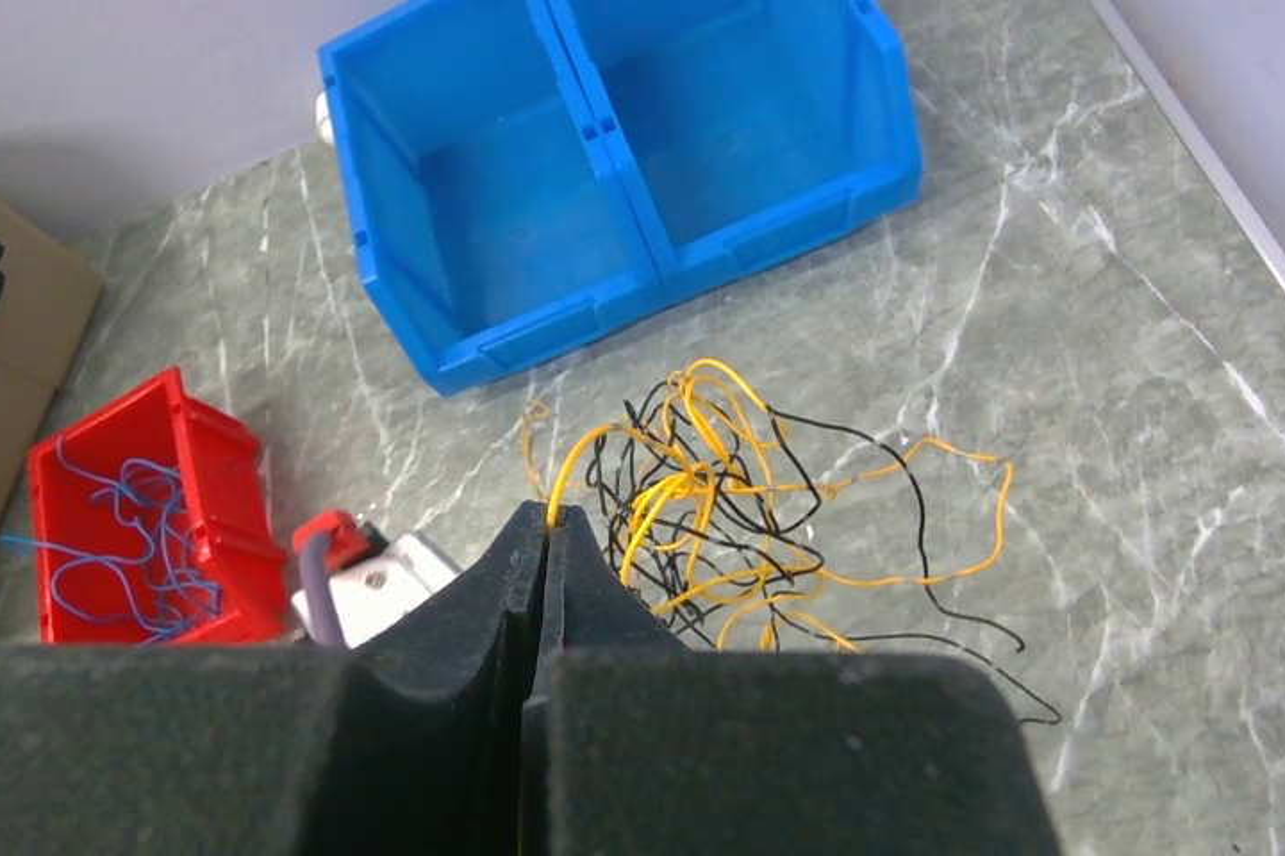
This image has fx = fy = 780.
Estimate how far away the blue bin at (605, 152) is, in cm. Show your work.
Actual span ≈ 30.4 cm
Edges: (351, 224), (898, 41)
Apparent span = sqrt((898 - 351)^2 + (224 - 41)^2) = 577 px
Distance from the camera = focal length * actual span / apparent span = 780 * 30.4 / 577 = 41.1 cm
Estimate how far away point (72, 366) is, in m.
0.64
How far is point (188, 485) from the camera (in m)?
0.45
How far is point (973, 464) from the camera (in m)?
0.40
